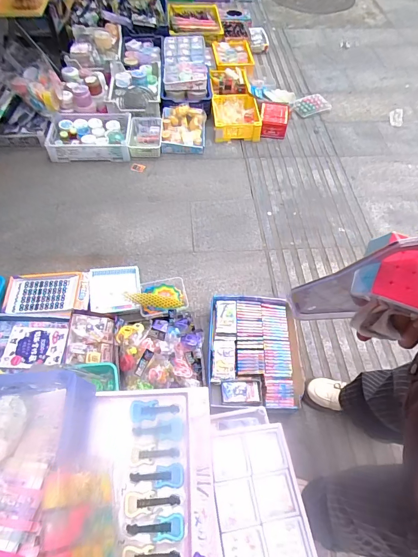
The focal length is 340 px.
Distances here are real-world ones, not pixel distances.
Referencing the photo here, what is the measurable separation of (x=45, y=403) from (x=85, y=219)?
998 millimetres

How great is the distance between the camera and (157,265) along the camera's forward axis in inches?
53.90

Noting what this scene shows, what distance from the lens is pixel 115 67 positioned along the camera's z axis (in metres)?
1.855

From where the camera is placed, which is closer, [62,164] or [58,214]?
[58,214]

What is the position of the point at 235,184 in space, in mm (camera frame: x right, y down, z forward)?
(126, -445, 1631)

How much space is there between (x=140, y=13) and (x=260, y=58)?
76.5cm

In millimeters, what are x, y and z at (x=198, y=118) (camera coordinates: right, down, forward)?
(-52, -815, 1762)

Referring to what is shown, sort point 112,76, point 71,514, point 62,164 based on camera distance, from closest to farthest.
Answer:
point 71,514, point 62,164, point 112,76

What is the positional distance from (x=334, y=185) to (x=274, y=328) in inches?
34.10

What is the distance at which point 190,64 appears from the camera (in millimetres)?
1921

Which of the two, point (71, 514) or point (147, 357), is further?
point (147, 357)

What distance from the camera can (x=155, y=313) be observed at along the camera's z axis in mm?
1189

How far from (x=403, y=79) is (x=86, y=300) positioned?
2273mm

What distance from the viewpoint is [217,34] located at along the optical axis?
2.097 metres

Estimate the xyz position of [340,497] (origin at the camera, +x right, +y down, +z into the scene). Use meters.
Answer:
(0.231, 0.383, 0.603)

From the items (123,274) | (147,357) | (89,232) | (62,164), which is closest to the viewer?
(147,357)

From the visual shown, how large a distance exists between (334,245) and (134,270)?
2.760 ft

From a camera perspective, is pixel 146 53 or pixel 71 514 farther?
pixel 146 53

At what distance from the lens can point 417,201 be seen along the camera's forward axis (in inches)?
63.15

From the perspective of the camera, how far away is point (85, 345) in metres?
1.103

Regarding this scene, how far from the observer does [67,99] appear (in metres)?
1.687

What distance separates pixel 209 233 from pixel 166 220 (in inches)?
7.67

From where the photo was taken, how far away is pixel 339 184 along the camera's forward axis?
1669 millimetres
